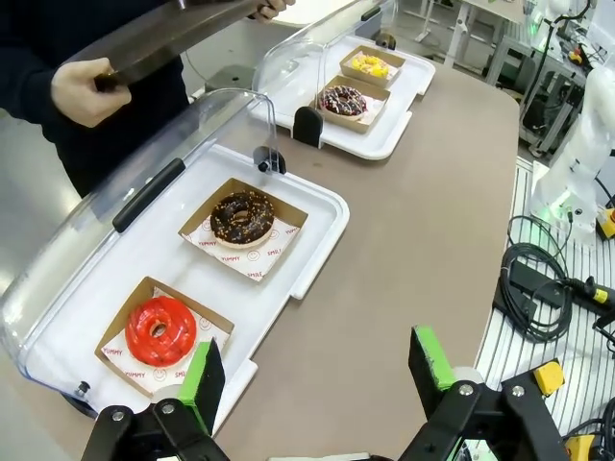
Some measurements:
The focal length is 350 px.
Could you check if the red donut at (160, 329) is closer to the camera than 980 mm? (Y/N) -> Y
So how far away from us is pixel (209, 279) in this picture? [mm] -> 465
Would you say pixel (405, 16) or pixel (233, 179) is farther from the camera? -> pixel (405, 16)
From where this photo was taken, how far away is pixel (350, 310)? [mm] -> 458
